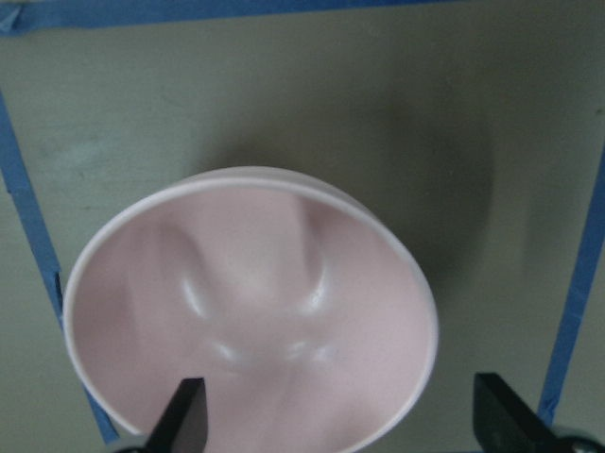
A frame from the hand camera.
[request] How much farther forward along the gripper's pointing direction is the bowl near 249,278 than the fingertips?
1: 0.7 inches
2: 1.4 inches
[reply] 2
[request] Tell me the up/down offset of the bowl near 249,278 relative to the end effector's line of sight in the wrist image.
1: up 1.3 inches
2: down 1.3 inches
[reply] 1
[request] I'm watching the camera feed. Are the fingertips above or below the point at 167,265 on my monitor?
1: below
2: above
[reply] 1
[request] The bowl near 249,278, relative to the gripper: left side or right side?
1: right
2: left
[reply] 2
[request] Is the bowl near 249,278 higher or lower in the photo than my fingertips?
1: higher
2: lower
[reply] 1
